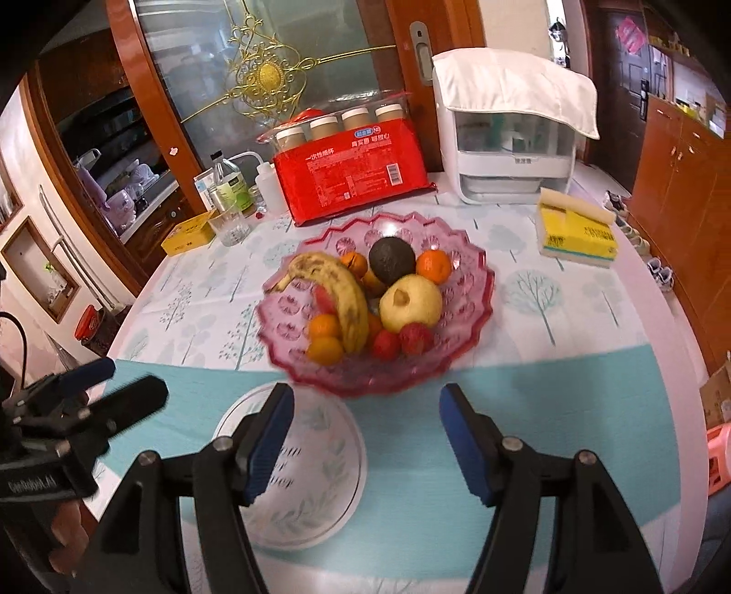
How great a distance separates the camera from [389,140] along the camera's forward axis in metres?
0.456

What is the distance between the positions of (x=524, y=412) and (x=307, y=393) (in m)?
0.247

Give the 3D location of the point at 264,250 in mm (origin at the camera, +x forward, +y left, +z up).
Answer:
(531, 207, 129)

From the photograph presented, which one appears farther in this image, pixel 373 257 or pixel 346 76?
pixel 346 76

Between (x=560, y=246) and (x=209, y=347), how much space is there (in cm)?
57.5

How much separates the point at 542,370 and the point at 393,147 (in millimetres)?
454

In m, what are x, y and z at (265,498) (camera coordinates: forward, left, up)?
(0.243, 0.110, -0.202)

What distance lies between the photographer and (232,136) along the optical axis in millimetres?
580

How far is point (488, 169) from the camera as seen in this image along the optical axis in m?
0.397

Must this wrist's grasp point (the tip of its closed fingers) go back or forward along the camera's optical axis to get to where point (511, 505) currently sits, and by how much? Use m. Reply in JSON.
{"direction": "back", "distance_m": 0.077}

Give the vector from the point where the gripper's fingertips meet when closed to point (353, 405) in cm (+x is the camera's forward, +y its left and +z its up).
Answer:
(16.8, 1.5, -6.4)

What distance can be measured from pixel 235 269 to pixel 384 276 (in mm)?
347

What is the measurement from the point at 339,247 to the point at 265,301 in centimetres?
14.0

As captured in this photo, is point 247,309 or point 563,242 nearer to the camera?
point 563,242

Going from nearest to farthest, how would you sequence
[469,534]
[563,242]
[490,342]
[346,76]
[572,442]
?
[469,534]
[572,442]
[490,342]
[563,242]
[346,76]

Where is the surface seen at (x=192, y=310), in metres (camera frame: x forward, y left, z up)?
(0.469, 0.340, 0.008)

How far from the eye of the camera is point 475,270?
0.303 metres

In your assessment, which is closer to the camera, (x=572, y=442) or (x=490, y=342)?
(x=572, y=442)

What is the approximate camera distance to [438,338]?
0.294 m

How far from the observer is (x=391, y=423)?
27.6 cm

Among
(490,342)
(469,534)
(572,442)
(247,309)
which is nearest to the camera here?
(469,534)

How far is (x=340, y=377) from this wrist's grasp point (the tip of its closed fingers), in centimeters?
14.3

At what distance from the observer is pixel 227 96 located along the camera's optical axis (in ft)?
1.577

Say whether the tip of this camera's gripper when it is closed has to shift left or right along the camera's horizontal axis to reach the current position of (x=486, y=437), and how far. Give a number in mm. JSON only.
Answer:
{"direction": "right", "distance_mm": 39}

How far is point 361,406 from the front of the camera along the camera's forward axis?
295 mm

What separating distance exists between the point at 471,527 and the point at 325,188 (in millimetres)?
557

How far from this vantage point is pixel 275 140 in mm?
452
